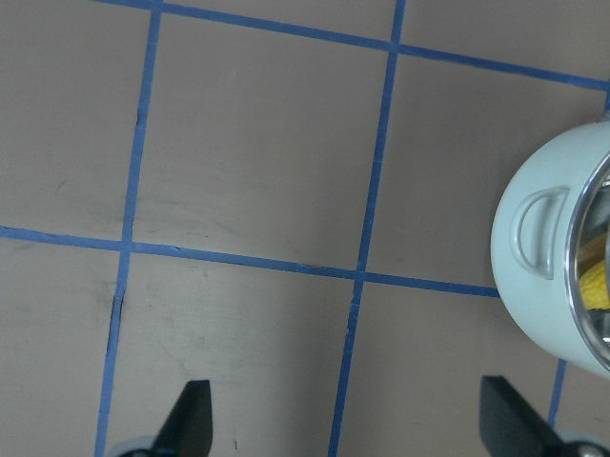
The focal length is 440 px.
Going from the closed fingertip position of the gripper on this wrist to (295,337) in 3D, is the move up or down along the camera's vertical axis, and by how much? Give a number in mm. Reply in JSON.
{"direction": "down", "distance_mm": 56}

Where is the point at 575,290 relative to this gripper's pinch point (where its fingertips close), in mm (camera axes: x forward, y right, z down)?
(177, 193, -10)

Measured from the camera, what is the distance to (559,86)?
0.468 m

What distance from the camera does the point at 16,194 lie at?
42.9 cm

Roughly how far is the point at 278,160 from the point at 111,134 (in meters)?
0.166

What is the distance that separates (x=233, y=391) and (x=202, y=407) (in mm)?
348

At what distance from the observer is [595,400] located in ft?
1.618

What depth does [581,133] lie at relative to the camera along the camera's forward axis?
0.389 m

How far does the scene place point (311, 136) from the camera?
1.476 ft

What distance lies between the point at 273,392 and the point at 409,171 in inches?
10.70

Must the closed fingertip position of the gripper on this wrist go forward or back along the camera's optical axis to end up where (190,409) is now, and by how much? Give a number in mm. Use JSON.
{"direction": "back", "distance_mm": 36}

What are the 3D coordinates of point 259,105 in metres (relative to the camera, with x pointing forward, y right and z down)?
(0.444, -0.050, -0.123)

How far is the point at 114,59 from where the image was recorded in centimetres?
43.0

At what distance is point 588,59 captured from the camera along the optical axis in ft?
1.540

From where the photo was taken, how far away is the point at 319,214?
455 millimetres

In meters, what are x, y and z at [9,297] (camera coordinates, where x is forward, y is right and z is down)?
(0.434, -0.297, 0.069)

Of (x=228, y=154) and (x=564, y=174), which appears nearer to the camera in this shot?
(x=564, y=174)

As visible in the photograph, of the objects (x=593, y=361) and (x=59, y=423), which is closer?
(x=593, y=361)

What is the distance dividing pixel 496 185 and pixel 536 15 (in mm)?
183

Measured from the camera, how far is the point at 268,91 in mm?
444

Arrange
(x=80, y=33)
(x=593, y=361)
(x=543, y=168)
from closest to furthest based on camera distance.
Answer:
(x=593, y=361)
(x=543, y=168)
(x=80, y=33)

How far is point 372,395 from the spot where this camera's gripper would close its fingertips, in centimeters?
33.8

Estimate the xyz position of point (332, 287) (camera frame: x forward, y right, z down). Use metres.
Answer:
(0.460, 0.024, 0.062)

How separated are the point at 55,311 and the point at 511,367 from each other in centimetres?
48.1

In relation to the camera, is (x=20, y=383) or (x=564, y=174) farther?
(x=20, y=383)

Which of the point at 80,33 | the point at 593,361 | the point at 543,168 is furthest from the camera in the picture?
the point at 80,33

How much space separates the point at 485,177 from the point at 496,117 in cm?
6.4
